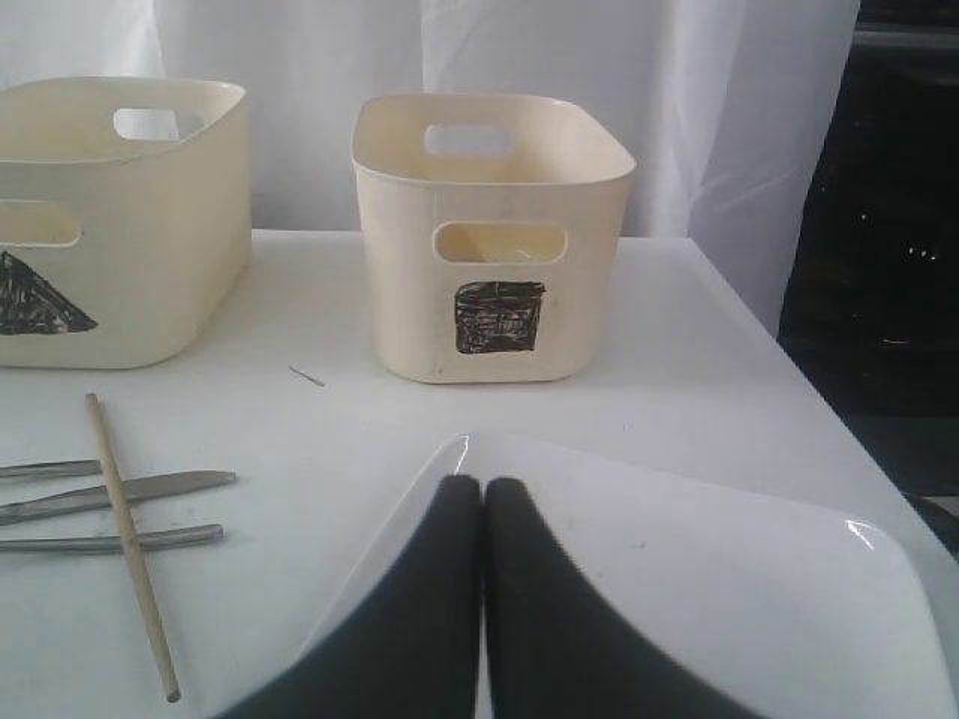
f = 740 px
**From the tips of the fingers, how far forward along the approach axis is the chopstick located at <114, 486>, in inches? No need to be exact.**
Approx. 9 in.

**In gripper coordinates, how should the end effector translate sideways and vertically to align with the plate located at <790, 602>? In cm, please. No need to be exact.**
Aligning the claw with the plate located at <790, 602> in the end effector's frame takes 14 cm to the right and 15 cm down.

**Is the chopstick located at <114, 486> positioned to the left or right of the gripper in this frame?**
From what I can see, left.

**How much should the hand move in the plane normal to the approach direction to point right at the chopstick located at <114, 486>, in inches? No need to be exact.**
Go 7 in to the left and 5 in down.

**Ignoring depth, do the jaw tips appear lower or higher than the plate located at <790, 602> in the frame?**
The jaw tips are higher in the frame.

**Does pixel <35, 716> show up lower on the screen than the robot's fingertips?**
Yes.

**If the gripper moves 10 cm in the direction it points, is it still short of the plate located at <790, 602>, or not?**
Yes

